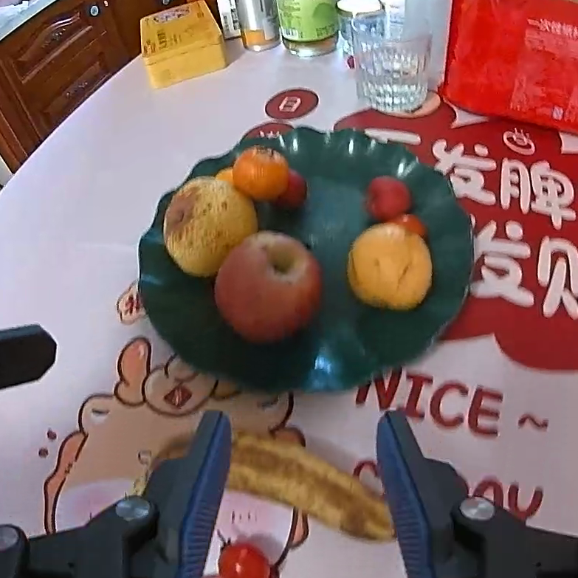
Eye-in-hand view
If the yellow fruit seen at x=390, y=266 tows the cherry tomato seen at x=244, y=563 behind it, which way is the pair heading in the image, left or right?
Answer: right
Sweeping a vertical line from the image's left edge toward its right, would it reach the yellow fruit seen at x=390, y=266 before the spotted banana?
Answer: no
